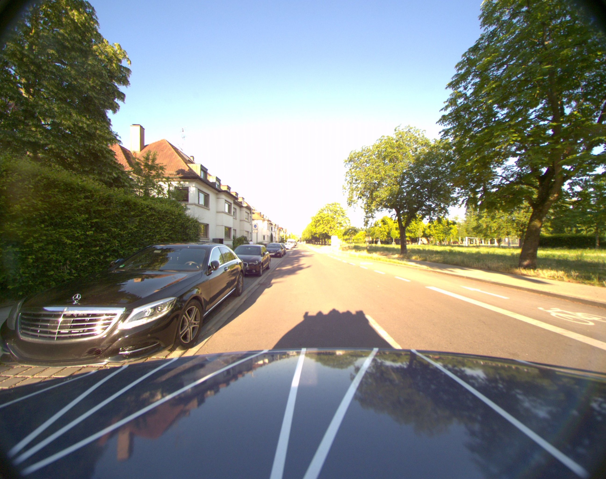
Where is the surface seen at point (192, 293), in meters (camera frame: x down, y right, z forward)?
(0.77, -1.67, 3.20)

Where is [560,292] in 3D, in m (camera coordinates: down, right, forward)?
(1.39, 6.99, 5.81)

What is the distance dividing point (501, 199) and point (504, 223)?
3121cm

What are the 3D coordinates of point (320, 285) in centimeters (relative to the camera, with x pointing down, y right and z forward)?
(165, 63, 806)

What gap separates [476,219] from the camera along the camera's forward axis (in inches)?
1386

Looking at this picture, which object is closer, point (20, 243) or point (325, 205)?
point (20, 243)

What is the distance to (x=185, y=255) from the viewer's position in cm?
424

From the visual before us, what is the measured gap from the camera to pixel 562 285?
668 cm

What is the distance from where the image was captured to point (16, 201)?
4262 millimetres

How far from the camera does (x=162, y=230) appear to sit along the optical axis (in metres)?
8.93

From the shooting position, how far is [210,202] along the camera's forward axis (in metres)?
21.7

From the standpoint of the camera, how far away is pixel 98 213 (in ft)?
19.5

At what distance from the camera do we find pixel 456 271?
32.8 feet

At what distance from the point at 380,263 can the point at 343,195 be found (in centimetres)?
776

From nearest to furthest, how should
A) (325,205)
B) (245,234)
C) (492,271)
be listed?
(492,271)
(245,234)
(325,205)

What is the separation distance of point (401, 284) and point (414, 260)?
28.4 feet

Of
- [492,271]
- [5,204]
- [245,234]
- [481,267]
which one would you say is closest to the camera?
[5,204]

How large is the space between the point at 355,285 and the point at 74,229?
8385mm

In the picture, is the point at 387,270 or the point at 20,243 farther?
the point at 387,270

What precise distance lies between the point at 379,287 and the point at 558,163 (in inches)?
300

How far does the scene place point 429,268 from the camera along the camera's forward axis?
11.1 metres

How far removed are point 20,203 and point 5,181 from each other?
43 centimetres
